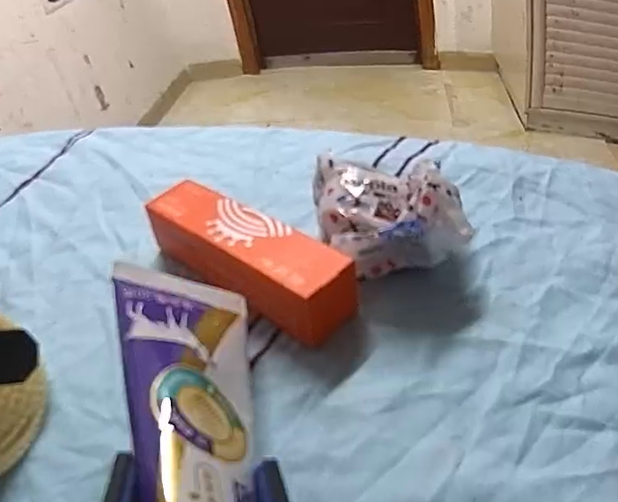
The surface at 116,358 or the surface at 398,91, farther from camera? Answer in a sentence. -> Comparing the surface at 398,91 and the surface at 116,358, the more distant object is the surface at 398,91.
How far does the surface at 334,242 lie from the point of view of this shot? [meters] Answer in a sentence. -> The distance between the lens and the surface at 334,242 is 0.188 meters.
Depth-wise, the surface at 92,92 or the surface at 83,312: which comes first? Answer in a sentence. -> Of the surface at 92,92 and the surface at 83,312, nearest the camera position is the surface at 83,312.
